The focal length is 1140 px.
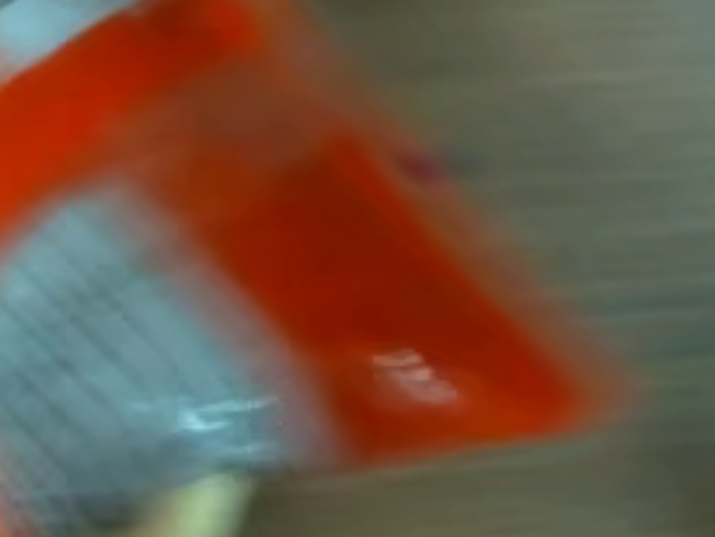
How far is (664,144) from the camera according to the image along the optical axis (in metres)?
0.188

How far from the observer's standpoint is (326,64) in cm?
16.8

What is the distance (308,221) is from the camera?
0.107 meters

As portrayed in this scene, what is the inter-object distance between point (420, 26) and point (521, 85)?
0.77 inches

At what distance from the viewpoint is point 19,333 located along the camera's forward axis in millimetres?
108

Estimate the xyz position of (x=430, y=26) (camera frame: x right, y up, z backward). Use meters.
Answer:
(0.011, 0.036, -0.169)

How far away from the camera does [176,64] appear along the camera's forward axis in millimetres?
106

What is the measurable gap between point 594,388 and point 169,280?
11.9 centimetres

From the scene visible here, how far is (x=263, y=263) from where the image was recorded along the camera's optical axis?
10.5 centimetres

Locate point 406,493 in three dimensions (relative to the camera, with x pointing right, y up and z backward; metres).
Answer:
(0.008, -0.040, -0.206)

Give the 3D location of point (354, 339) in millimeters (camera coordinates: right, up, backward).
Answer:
(-1, -7, -107)

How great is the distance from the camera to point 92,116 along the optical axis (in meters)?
0.105

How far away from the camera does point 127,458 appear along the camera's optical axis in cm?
10.8

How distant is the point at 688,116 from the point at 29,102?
0.118 m

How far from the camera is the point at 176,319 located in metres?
0.105
